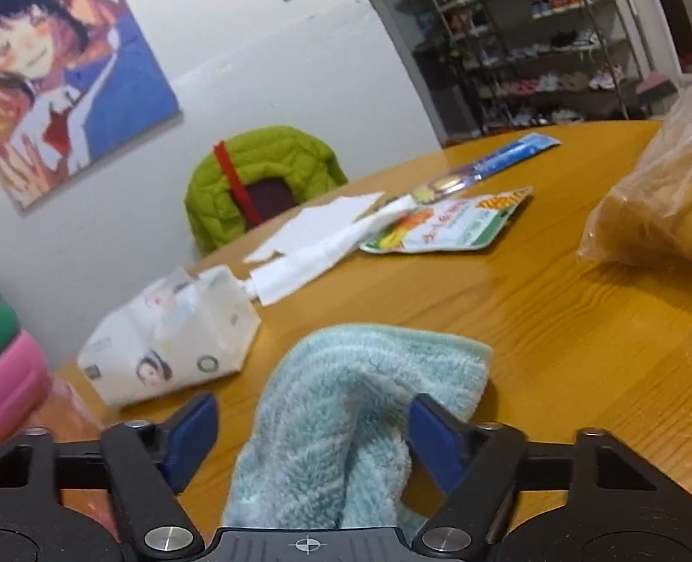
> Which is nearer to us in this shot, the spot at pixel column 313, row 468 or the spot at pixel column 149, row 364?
spot at pixel column 313, row 468
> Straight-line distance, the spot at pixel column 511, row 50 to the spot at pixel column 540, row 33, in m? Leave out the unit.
0.33
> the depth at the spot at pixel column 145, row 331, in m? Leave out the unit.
0.38
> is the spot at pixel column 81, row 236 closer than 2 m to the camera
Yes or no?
yes
